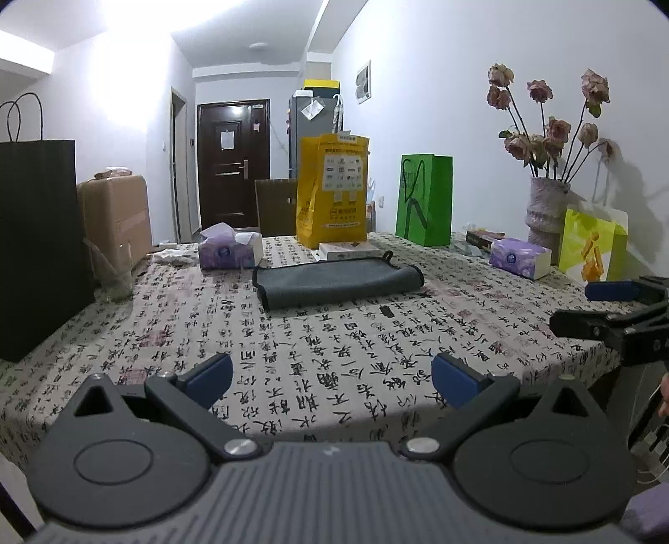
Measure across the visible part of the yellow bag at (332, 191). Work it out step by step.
Physical size ≈ 19.4 cm
Edges: (297, 190), (366, 192)
Apparent size = √((366 - 297)² + (192 - 190)²) = 69 px
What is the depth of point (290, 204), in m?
1.478
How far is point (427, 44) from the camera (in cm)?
129.9
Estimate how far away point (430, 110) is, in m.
1.433
